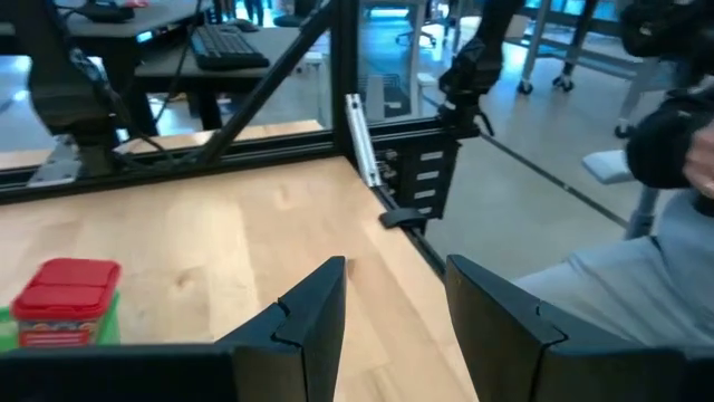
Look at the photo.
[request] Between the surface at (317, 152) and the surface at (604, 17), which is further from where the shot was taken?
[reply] The surface at (604, 17)
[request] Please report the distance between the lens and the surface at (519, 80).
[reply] Approx. 392.5 centimeters
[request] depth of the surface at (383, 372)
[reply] Approx. 29.5 centimeters
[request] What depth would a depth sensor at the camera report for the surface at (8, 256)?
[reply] Approx. 39.1 centimeters
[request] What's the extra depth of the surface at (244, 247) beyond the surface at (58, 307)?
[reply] Approx. 20.7 centimeters
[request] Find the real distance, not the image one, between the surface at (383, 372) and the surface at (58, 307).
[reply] Approx. 22.7 centimeters
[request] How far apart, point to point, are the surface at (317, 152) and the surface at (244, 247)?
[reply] Approx. 23.6 centimeters
